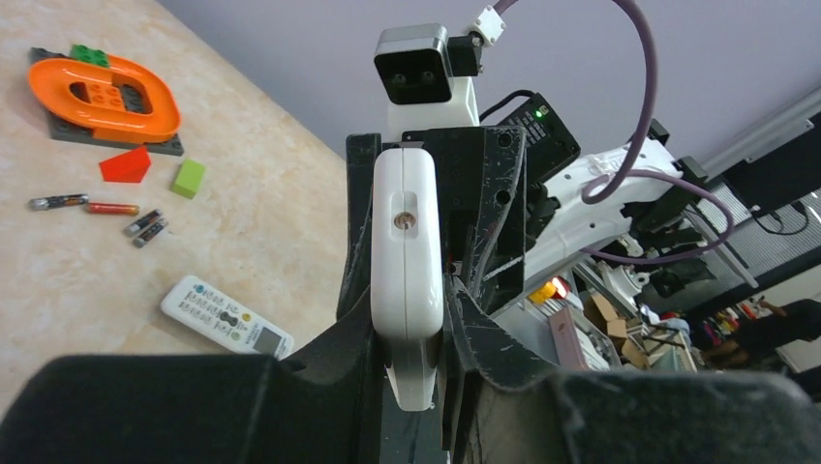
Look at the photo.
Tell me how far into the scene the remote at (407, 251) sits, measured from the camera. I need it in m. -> 0.101 m
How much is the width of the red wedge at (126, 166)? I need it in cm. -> 3.2 cm
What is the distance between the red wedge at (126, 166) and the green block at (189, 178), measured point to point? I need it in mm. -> 67 mm
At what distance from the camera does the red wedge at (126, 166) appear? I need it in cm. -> 43.9 cm
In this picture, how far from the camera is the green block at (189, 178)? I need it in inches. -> 19.4 in
